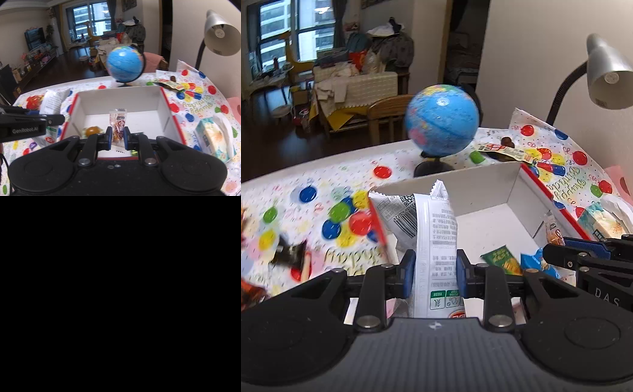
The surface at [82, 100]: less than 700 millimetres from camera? Yes.
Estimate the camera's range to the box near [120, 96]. 362 millimetres.
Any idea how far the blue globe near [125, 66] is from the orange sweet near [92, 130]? 229 millimetres.
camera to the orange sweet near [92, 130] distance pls 326 millimetres.
